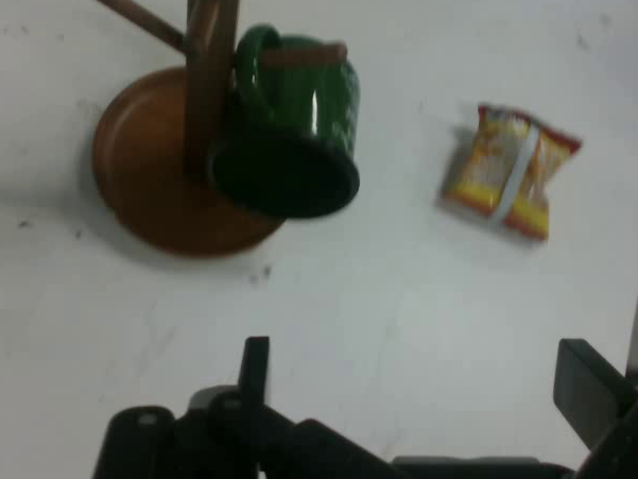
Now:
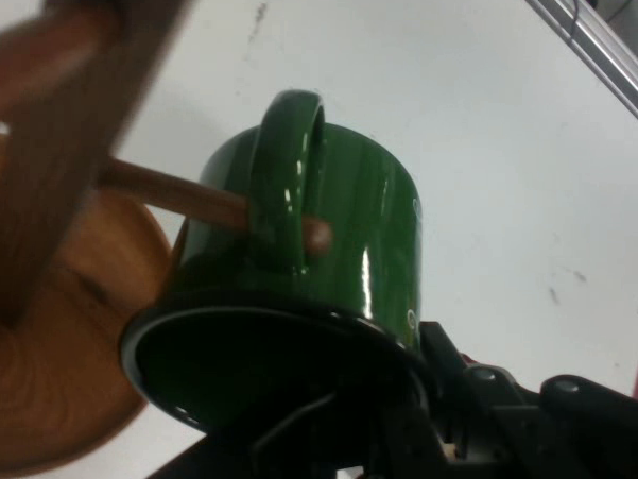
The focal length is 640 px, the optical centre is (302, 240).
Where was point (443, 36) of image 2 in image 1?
out of view
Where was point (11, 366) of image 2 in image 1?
[219, 197]
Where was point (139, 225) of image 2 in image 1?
hidden
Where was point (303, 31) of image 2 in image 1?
out of view
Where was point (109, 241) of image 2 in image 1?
hidden
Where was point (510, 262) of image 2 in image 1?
[537, 33]
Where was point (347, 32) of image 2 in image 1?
out of view
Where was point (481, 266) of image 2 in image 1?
[512, 44]
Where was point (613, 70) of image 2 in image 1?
out of view
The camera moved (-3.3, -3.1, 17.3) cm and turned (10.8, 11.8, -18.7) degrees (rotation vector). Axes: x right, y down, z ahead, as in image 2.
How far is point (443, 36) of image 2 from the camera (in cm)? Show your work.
Match in image 1: out of view, so can't triangulate
Estimated depth ≈ 53.3 cm
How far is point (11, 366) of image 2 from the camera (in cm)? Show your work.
Match in image 1: (219, 197)
Lens distortion: small
Without the rotation = (219, 197) rotated by (-10.8, -11.8, 18.7) degrees = (81, 269)
Shift in y = 269 − 366 = -97 px
Pixels from centre = 269 − 240 = 29 px
Depth = (focal length × move down − pixels from centre × move ahead) ÷ shift = (640 × (-3.1) − 29 × 17.3) ÷ (-97) = (-1984 − 501.7) ÷ (-97) = -2485.7 ÷ (-97) = 25.6 cm
